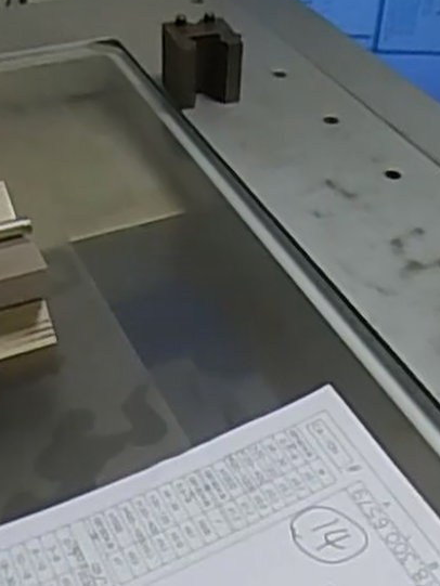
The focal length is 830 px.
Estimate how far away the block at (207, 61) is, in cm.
39.7
